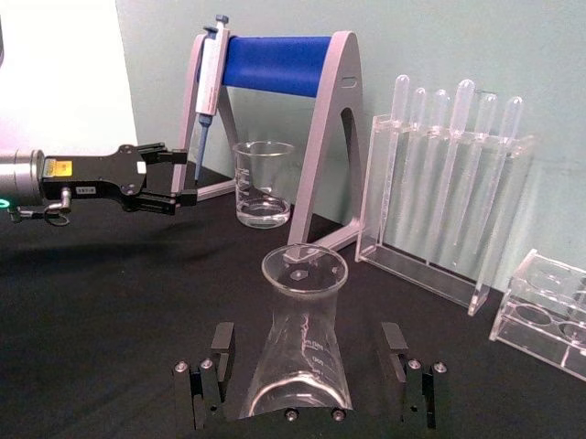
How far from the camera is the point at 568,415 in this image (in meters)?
0.278

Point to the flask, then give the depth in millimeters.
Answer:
[302, 275], 205 millimeters

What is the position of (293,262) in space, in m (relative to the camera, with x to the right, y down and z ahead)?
(0.002, 0.025, 0.205)

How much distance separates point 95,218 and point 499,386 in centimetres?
56.8

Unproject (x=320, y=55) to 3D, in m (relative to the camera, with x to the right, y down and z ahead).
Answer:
(0.034, -0.185, 0.403)

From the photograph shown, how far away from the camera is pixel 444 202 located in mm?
435

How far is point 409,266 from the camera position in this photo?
45.3cm

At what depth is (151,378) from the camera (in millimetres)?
297

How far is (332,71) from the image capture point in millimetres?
386

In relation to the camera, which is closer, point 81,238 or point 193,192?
point 193,192

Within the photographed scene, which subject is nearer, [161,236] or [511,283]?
[511,283]

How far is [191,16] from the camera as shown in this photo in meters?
0.706

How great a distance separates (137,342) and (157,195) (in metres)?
0.145

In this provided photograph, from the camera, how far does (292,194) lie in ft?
2.063

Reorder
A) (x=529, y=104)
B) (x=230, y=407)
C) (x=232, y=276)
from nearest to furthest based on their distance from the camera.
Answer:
(x=230, y=407), (x=529, y=104), (x=232, y=276)

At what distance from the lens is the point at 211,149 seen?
79.0 cm

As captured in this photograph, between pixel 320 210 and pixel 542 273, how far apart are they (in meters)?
0.320

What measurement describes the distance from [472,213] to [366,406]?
0.839 feet
